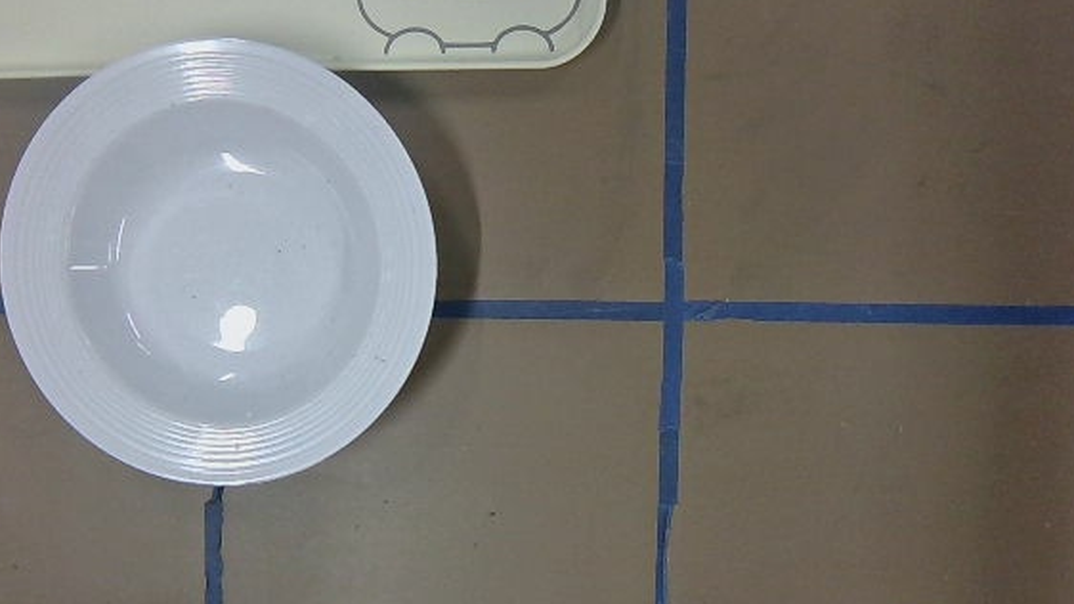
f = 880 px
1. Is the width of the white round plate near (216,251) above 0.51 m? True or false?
False.
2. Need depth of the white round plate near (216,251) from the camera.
Approximately 46.7 cm.
